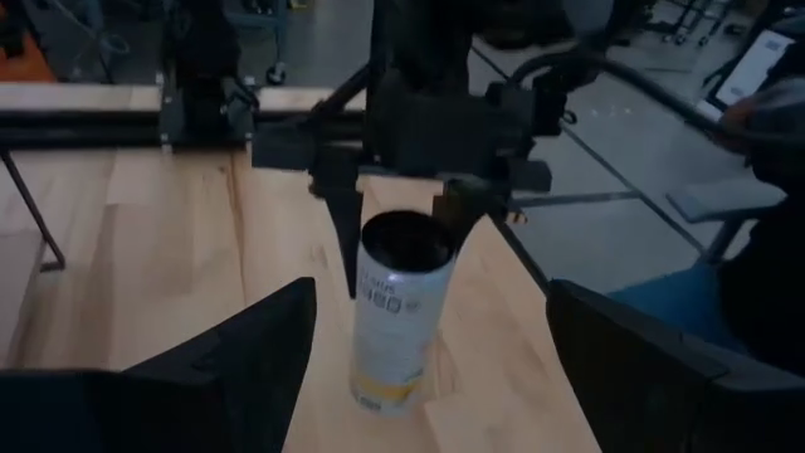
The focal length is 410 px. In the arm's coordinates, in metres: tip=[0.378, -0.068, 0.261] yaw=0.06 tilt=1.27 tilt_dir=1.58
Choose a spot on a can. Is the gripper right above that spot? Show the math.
Can: pixel (406, 249)
Where the gripper would land: below the picture
Error right in the picture ≈ 0.001 m
Error up in the picture ≈ 0.106 m
Picture right, in the arm's axes = (cos(yaw), sin(yaw)) = (cos(0.06), sin(0.06)) = (0.998, 0.060)
Picture up, in the arm's axes = (-sin(yaw), cos(yaw)) = (-0.060, 0.998)
Move = error right × picture right + error up × picture up = 0.001 × (0.998, 0.060) + 0.106 × (-0.060, 0.998) = (-0.005, 0.106) m
Target = tip + move = (0.378, -0.068) + (-0.005, 0.106) = (0.373, 0.038) m
Distance to move = √((-0.005)² + 0.106²) = 0.106 m
Lined up (within 0.02 m)? 0.106 ≥ 0.02, so no
